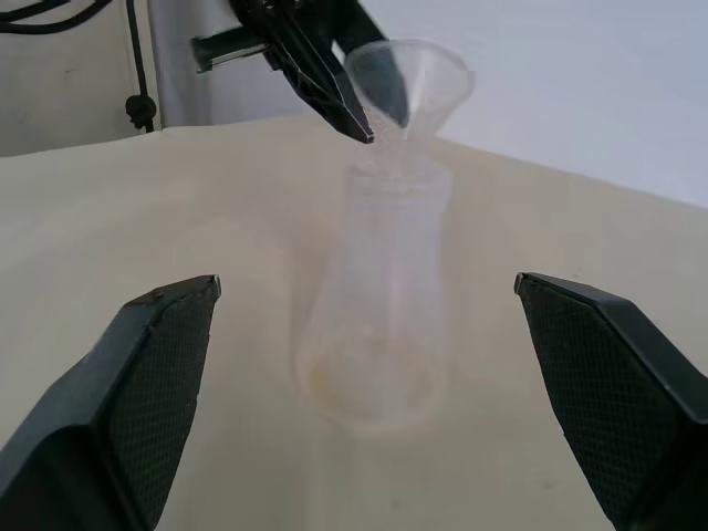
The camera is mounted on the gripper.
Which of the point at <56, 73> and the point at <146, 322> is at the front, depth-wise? the point at <146, 322>
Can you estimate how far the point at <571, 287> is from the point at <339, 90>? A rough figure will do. 0.15 m
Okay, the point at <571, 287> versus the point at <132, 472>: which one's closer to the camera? the point at <132, 472>
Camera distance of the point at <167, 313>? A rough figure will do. 0.07 m
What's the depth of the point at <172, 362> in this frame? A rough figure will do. 0.07 m
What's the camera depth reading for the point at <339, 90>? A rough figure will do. 0.20 m
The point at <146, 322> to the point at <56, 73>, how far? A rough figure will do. 1.06 m
